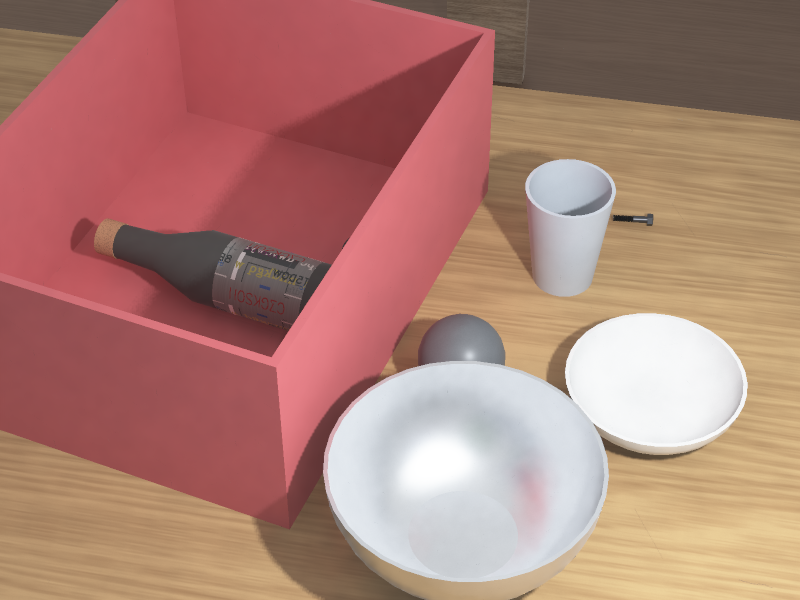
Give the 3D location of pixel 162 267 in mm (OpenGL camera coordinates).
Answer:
(-190, 26, -1318)

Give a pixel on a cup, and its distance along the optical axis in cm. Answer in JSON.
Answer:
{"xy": [563, 236], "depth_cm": 129.1}

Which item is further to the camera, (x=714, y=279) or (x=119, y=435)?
(x=714, y=279)

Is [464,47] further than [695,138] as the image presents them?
No

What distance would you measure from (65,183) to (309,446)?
335 millimetres

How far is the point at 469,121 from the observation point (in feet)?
4.350

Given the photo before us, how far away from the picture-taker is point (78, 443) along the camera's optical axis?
3.993ft

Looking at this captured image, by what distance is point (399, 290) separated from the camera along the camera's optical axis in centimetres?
127.3

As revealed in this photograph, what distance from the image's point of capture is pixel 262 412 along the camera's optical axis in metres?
1.100

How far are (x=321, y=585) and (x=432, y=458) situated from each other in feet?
0.421

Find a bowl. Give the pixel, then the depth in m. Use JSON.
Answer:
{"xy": [465, 480], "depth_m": 1.204}

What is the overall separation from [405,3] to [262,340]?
200.8cm

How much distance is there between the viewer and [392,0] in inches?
127.02

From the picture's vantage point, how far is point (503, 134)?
1.497 metres

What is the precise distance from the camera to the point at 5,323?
1.151 metres

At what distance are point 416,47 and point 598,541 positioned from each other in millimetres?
441

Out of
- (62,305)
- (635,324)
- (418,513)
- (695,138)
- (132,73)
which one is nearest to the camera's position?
(62,305)

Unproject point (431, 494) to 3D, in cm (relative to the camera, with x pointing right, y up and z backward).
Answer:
(2.3, -14.1, -119.7)

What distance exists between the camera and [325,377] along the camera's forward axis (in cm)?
116.1
